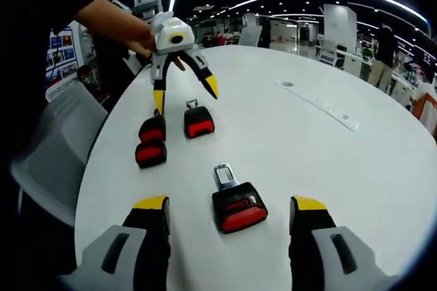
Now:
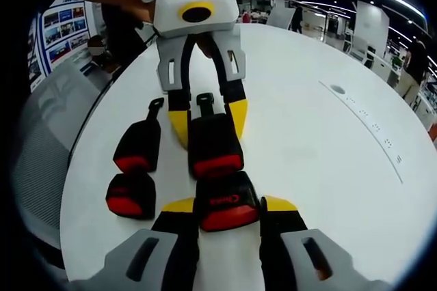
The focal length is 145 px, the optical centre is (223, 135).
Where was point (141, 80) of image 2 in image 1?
[141, 99]
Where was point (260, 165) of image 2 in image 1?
[227, 127]
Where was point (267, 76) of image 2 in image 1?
[233, 85]
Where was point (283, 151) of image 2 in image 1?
[241, 119]
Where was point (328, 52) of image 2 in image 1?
[290, 58]
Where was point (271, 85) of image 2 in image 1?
[235, 90]
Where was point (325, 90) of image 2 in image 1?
[277, 86]
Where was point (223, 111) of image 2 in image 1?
[204, 107]
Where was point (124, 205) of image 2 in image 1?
[149, 150]
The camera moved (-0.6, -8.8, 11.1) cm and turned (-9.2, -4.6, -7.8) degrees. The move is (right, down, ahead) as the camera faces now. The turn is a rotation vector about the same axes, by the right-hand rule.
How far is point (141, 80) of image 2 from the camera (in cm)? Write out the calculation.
Match in image 1: (141, 99)
Lens distortion: too large to triangulate
Depth: about 34.7 cm
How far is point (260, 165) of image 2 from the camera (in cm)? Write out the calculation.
Match in image 1: (227, 127)
Lens distortion: small
With the camera's turn undone = (227, 127) rotated by (9.2, 4.6, 7.8) degrees = (242, 105)
Shift in y = 105 - 165 = -60 px
Pixels from centre = 105 - 135 = -30 px
Depth = (focal length * move down - pixels from centre * move ahead) / shift = (145 * (-8.8) - (-30) * 11.1) / (-60) = (-1276 - (-333)) / (-60) = -943 / (-60) = 15.7 cm
